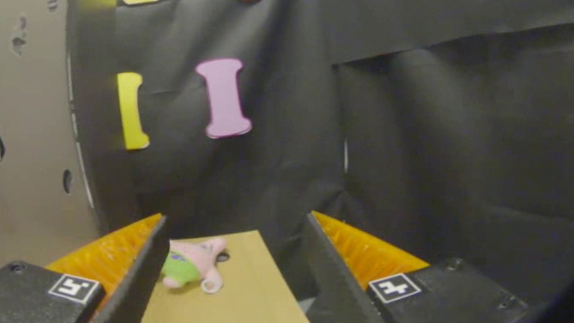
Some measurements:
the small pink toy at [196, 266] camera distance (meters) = 0.61
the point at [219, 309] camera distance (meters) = 0.54
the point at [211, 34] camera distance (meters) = 0.85
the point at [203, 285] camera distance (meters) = 0.61
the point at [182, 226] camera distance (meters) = 0.99
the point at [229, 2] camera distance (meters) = 0.83
